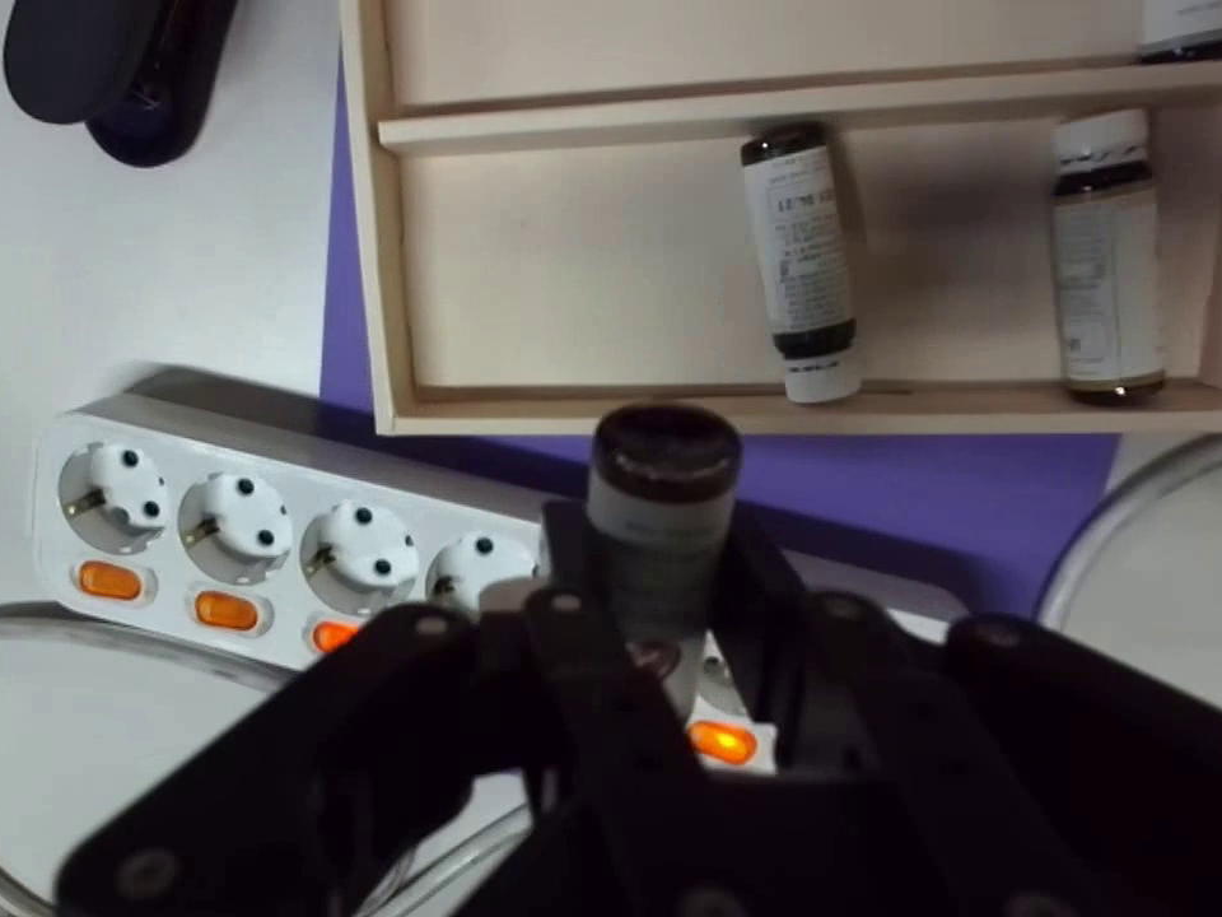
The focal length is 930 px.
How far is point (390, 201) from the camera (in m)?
0.293
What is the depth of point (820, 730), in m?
0.114
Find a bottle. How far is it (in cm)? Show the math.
Position in the image: (1105, 218)
Edges: (1099, 116), (1113, 405)
Size in pixels = √((1113 - 1099)² + (405 - 116)²) = 289 px
Actual size ≈ 8.1 cm
Distance = focal length × actual size / size in pixels = 930 × 8.1 / 289 = 26.1 cm
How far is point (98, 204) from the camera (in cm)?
32.2
